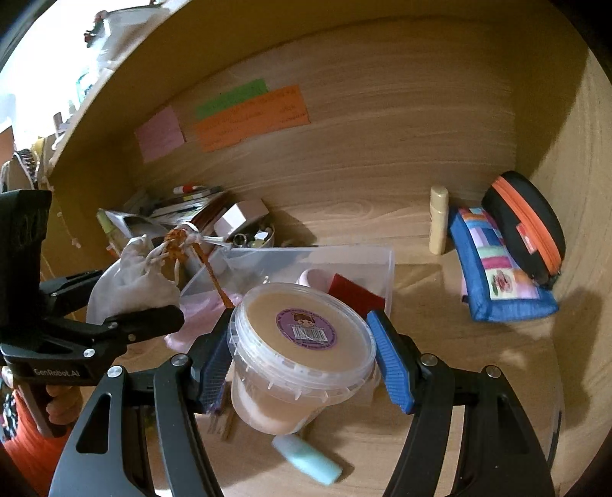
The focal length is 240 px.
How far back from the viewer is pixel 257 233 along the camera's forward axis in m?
0.38

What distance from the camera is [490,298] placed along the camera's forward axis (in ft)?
0.57

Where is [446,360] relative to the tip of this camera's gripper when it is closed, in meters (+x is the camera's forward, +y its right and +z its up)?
(0.065, 0.148, -0.073)

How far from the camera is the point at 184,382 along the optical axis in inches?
2.51

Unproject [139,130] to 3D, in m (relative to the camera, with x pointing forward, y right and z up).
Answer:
(0.368, -0.354, 0.269)

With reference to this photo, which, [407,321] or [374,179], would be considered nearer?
[407,321]

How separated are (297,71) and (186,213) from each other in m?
0.28

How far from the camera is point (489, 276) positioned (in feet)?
0.61

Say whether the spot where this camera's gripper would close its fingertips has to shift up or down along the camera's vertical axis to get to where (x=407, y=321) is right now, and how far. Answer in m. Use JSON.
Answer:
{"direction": "down", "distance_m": 0.042}

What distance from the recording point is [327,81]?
256 mm

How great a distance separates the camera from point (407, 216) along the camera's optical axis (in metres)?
0.35

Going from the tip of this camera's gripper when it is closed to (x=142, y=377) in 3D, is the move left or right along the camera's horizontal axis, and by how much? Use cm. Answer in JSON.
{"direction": "left", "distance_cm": 6.0}

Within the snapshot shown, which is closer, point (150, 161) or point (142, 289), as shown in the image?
point (142, 289)

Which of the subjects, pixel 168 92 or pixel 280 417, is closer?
pixel 280 417

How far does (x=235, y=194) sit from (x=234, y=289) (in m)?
0.18

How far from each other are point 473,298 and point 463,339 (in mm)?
51

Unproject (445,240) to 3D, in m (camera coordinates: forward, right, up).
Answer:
(0.296, 0.204, 0.021)

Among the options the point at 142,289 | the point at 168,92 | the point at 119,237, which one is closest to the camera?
the point at 142,289

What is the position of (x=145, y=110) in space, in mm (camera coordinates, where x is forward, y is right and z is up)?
(294, -282, 258)

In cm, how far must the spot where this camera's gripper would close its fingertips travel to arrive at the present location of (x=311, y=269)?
15.1

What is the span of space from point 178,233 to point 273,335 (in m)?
0.08

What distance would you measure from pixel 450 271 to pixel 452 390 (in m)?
0.28

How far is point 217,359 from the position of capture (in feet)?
0.26

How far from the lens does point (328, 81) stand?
0.837 feet

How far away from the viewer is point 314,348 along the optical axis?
8.5 centimetres

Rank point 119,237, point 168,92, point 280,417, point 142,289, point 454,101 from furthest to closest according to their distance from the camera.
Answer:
point 119,237
point 168,92
point 454,101
point 142,289
point 280,417

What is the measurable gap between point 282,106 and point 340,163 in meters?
0.12
